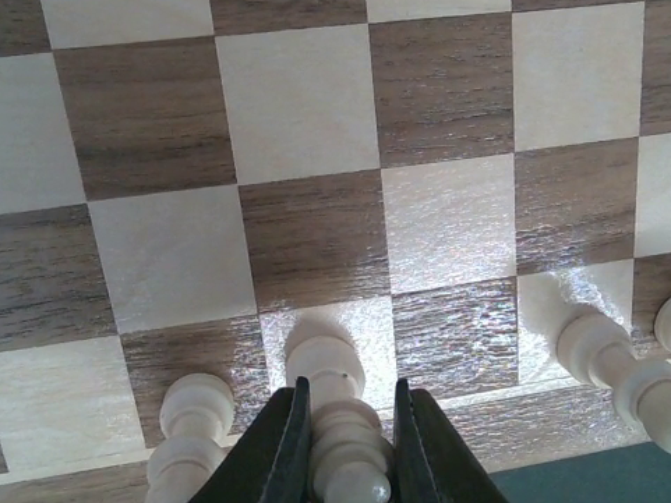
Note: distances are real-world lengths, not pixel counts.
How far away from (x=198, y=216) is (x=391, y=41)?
2.13 inches

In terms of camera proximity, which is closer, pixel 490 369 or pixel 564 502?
pixel 490 369

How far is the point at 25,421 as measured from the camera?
125 millimetres

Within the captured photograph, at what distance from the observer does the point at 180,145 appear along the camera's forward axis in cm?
11.1

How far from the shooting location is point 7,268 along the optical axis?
0.376ft

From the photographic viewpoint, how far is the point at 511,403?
140mm

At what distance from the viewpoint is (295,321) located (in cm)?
12.6

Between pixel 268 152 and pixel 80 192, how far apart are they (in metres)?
0.039

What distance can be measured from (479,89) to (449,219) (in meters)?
0.029

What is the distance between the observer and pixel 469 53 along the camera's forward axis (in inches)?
4.42

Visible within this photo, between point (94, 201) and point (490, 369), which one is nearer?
point (94, 201)

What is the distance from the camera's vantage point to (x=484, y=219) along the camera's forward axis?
124mm

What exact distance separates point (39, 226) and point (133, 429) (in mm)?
51

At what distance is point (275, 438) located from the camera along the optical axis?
0.072m

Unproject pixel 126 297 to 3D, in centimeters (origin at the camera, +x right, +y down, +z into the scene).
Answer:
(-4.5, 1.0, 11.9)

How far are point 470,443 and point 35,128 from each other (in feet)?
0.408

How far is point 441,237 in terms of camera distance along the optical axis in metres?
0.124

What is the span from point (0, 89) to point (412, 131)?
0.267 ft

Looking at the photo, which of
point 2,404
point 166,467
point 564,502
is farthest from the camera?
point 564,502

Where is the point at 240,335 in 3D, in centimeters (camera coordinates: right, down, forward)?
(-2.1, 1.9, 12.5)

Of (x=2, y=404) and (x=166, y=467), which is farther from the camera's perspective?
(x=2, y=404)

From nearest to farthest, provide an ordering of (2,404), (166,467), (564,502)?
1. (166,467)
2. (2,404)
3. (564,502)

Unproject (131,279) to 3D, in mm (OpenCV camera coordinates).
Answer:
(-43, 6, 118)
